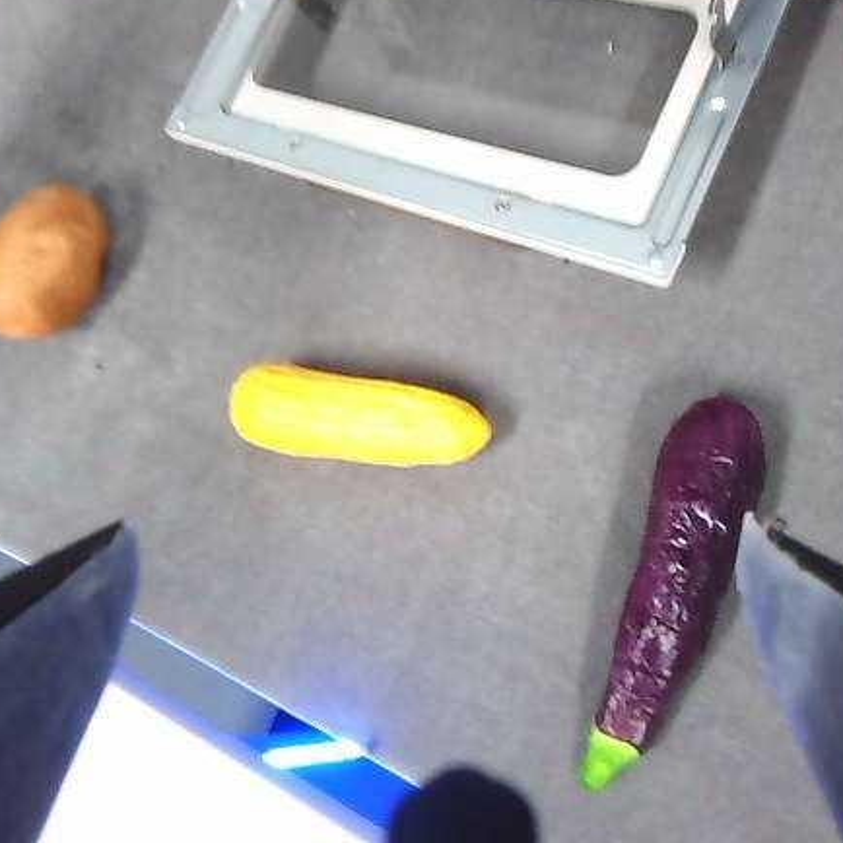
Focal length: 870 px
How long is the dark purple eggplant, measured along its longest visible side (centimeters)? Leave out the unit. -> 15.0
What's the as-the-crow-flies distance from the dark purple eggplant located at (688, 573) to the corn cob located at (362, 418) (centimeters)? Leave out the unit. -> 16.1
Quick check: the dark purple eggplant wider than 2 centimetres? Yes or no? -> yes
